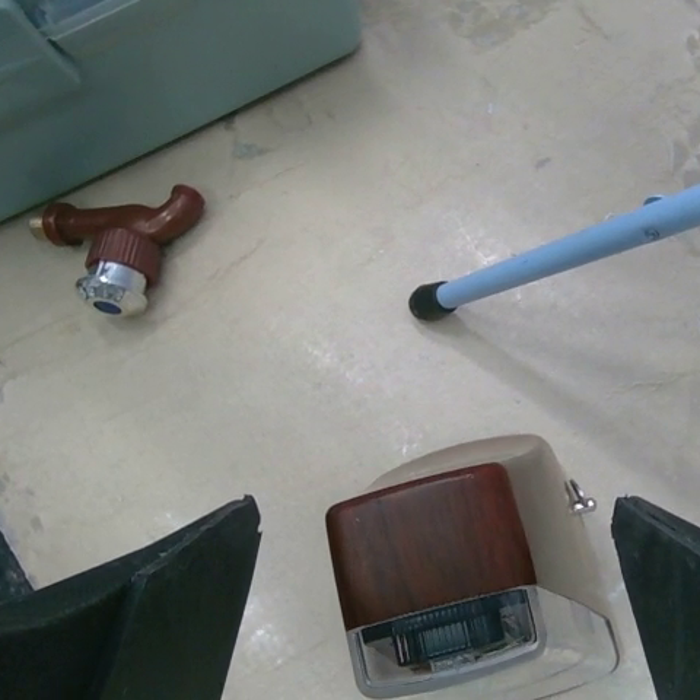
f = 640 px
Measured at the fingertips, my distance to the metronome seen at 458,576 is 1.2 in.
